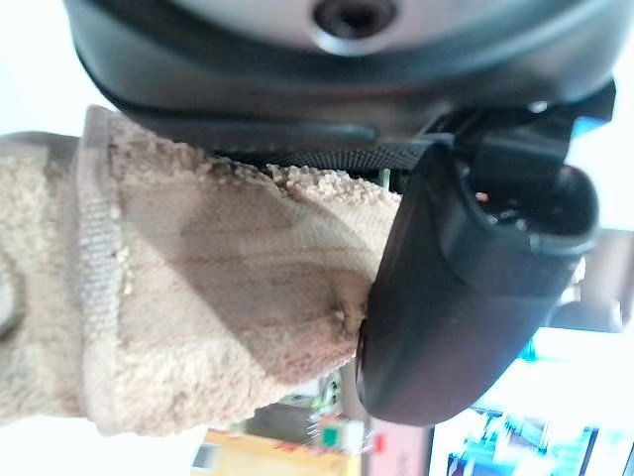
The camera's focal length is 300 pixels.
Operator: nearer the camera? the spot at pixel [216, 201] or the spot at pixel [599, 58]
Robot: spot at pixel [599, 58]
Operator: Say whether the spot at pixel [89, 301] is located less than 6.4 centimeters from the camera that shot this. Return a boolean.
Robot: False
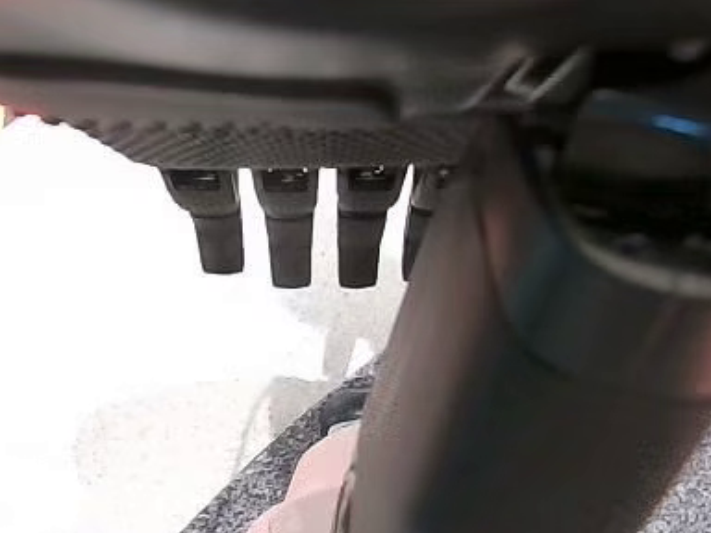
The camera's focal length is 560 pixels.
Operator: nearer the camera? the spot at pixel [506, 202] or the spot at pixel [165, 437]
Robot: spot at pixel [506, 202]
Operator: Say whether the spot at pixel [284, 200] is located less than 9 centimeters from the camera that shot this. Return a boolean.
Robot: False
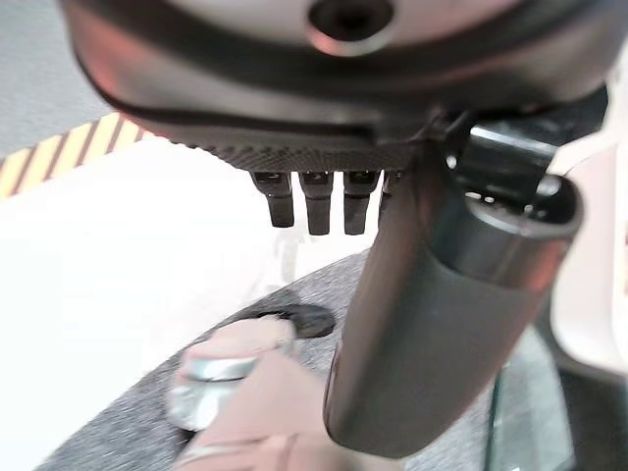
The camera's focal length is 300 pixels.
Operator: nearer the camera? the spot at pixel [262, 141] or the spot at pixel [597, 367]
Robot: spot at pixel [262, 141]
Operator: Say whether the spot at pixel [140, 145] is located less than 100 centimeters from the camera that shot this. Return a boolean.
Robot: True
